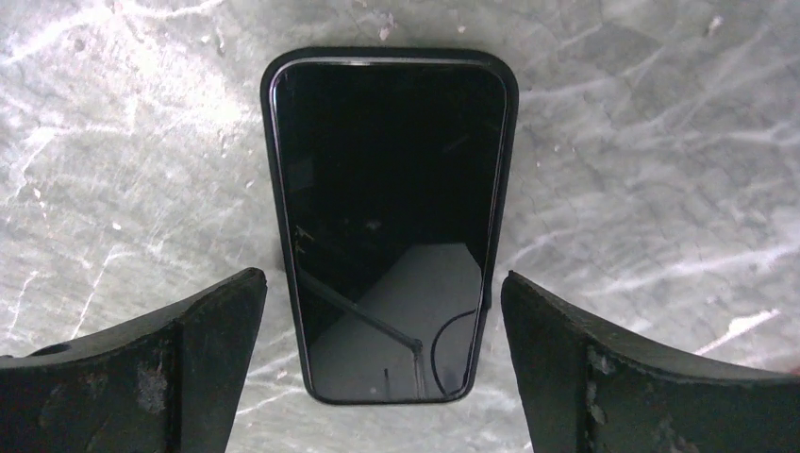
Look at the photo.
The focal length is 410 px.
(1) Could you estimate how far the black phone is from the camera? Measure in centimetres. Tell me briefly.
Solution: Approximately 12 centimetres.
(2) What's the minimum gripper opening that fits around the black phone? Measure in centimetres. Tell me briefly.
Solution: Around 8 centimetres, I'd say.
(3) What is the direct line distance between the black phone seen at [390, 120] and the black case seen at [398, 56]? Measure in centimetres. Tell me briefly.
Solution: Around 2 centimetres, point to point.
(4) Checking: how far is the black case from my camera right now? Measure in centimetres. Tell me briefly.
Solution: About 11 centimetres.
